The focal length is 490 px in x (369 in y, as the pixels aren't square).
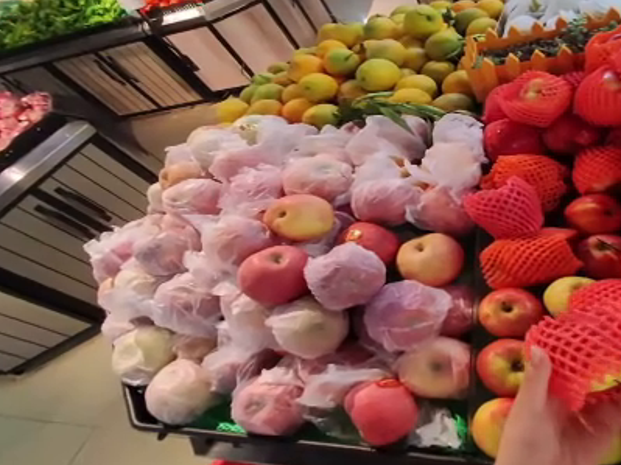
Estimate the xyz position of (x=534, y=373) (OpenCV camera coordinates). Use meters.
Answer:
(0.141, 0.117, 0.296)

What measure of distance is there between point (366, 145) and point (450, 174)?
194 mm

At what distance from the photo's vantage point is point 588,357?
0.281 meters

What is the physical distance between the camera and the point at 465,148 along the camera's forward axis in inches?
23.70

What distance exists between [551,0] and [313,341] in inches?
33.68

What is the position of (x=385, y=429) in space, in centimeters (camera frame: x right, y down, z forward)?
(8.2, 26.1, 52.2)

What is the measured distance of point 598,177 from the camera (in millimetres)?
513

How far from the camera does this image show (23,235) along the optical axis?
222.1 cm

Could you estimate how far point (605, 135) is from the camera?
53.4cm

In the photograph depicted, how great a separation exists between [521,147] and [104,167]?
2194 millimetres

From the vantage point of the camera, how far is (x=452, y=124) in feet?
2.033

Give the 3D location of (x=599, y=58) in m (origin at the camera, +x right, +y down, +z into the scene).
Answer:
(0.344, -0.278, 0.502)

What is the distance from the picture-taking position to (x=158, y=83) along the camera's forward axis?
3.811 meters

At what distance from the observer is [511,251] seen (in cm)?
51.2

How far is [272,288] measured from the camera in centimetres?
59.0
